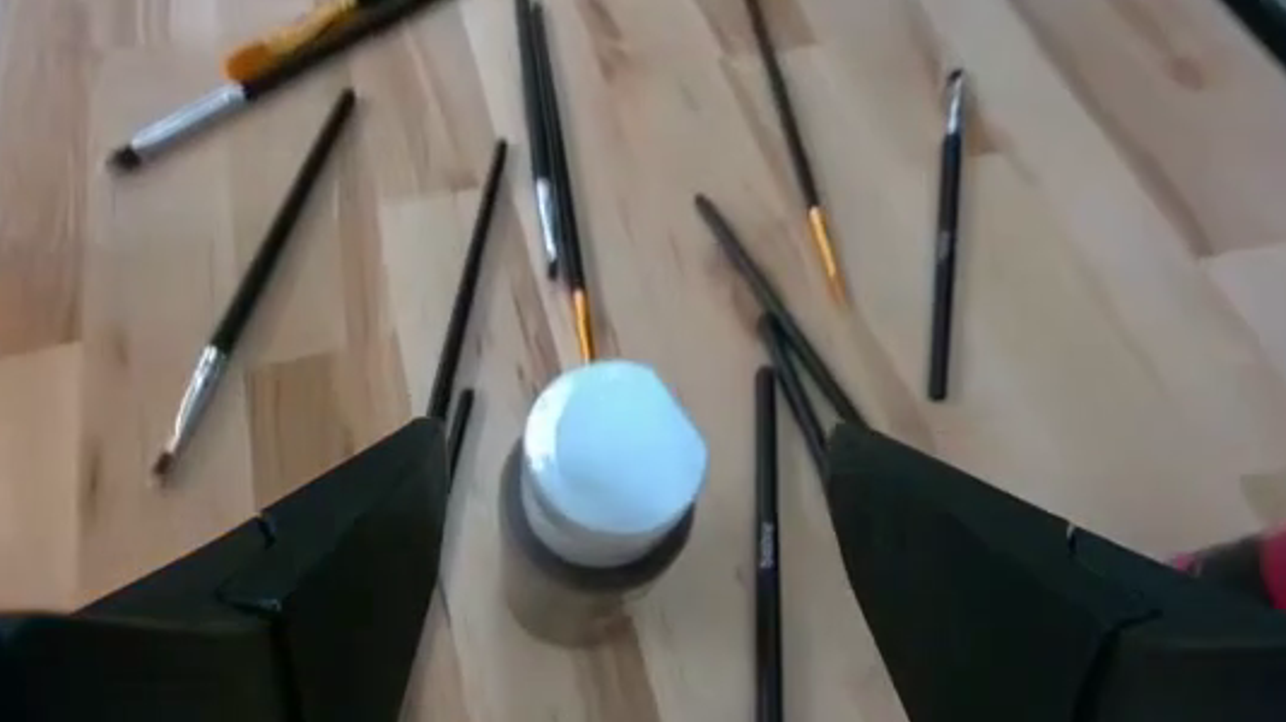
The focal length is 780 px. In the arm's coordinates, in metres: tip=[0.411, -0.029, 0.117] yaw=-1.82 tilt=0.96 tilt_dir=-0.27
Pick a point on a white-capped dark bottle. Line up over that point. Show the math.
White-capped dark bottle: at (605, 487)
Spot straight below the gripper: (642, 476)
Gap right in the image ≈ -0.005 m
Gap up in the image ≈ -0.001 m
Image right, in the arm's axes = (cos(yaw), sin(yaw)) = (cos(-1.82), sin(-1.82)) = (-0.247, -0.969)
Image up, in the arm's axes = (-sin(yaw), cos(yaw)) = (0.969, -0.247)
Move = gap right × image right + gap up × image up = -0.005 × (-0.247, -0.969) + (-0.001) × (0.969, -0.247) = (0.000, 0.005) m
New position = tip + move = (0.411, -0.029) + (0.000, 0.005) = (0.411, -0.024) m
Length of the move = √(0.000² + 0.005²) = 0.005 m
Already lined up (within 0.02 m)? 0.005 < 0.02, so yes
